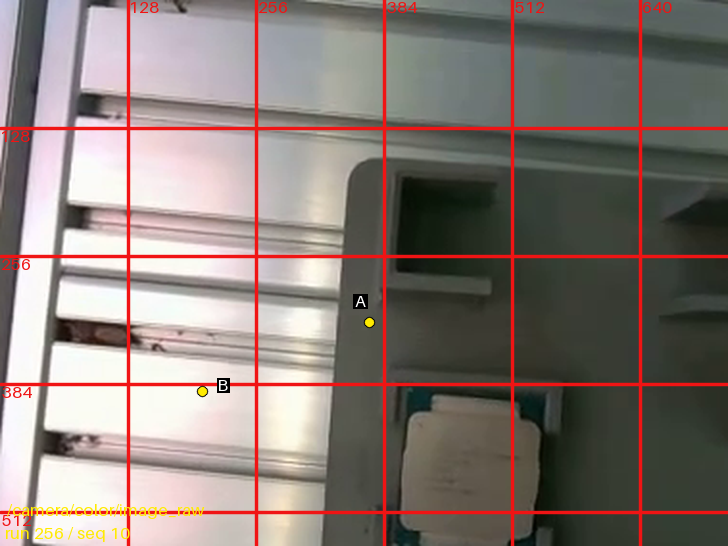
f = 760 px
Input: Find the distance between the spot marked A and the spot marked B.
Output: Around 6.3 centimeters.
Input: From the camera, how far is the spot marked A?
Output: Around 25.7 centimeters.
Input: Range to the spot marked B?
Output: Around 26.6 centimeters.
